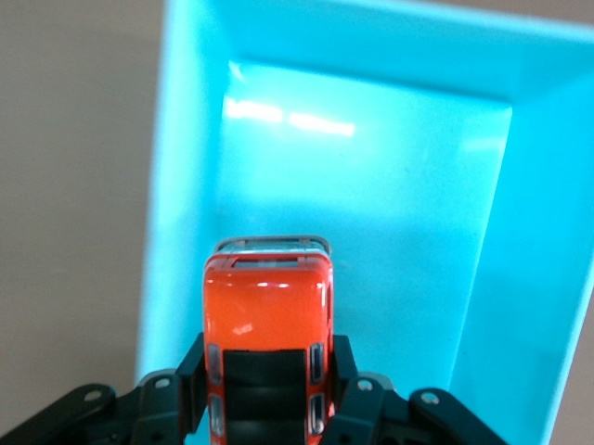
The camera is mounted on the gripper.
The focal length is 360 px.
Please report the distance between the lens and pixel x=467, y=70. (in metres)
~0.234 metres
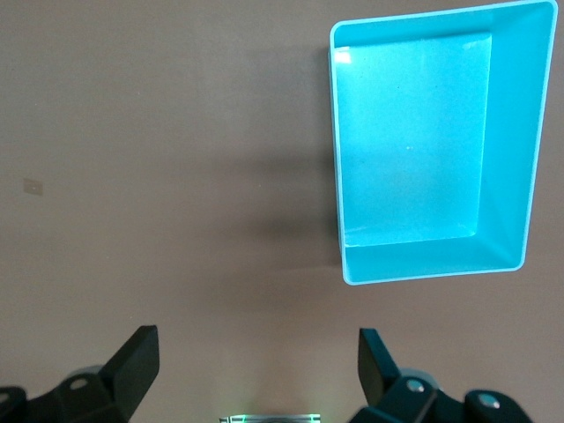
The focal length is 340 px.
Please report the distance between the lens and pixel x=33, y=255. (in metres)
~0.561 metres
